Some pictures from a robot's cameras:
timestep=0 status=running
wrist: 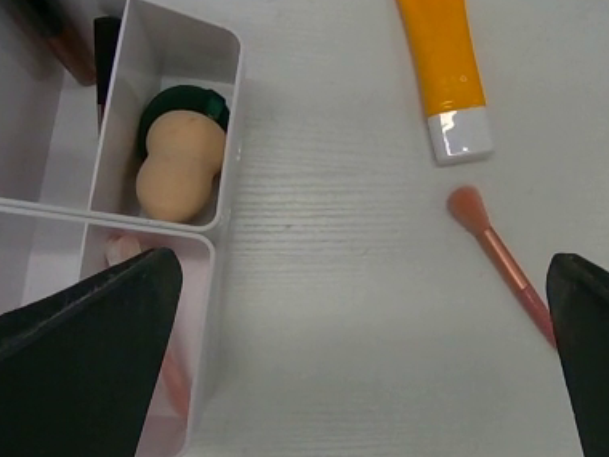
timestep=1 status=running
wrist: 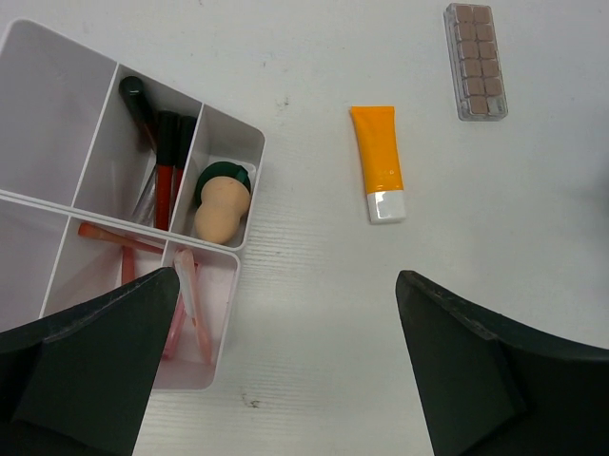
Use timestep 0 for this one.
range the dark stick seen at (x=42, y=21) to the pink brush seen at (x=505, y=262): 25.7 centimetres
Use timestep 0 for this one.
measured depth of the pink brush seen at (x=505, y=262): 35.5 centimetres
